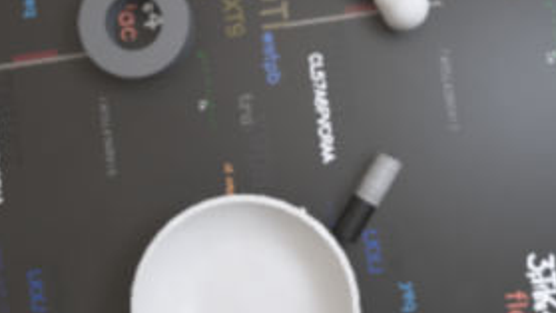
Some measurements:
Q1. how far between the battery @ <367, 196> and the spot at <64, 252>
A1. about 174 mm

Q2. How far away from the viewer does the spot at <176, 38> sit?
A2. about 327 mm

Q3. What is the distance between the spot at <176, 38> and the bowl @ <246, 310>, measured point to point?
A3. about 153 mm

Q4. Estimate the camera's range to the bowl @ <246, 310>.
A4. about 337 mm

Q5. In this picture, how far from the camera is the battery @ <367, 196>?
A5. about 327 mm

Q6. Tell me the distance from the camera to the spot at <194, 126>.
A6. about 344 mm

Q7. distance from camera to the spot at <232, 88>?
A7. about 344 mm

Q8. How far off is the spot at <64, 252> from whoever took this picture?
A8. about 344 mm

